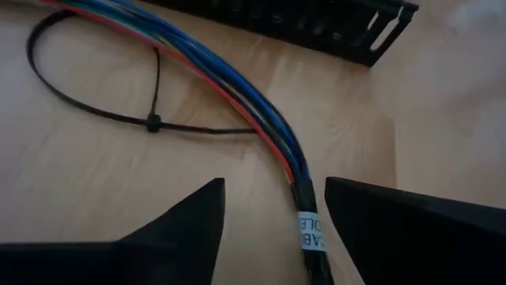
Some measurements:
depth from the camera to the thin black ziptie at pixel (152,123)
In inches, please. about 5.0in
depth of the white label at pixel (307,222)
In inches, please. about 4.7in
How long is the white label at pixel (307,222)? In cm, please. about 1.7cm
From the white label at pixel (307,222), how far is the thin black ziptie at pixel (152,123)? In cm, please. about 8.9cm
